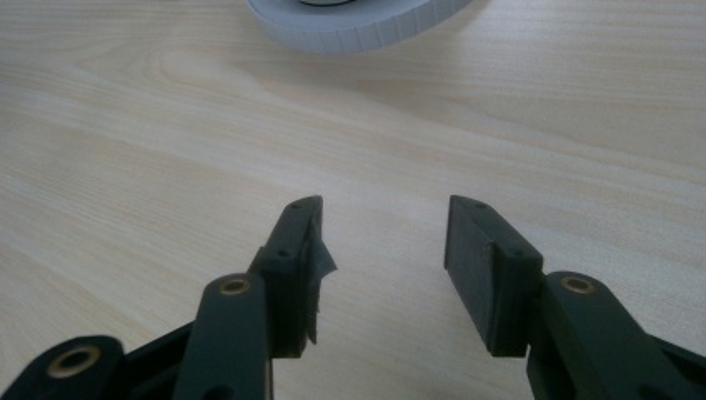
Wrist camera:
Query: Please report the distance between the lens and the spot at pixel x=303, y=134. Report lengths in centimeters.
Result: 18.3 centimetres
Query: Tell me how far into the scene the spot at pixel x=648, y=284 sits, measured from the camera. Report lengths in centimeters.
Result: 11.5 centimetres
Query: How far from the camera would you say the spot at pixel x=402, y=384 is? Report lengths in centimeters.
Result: 12.3 centimetres
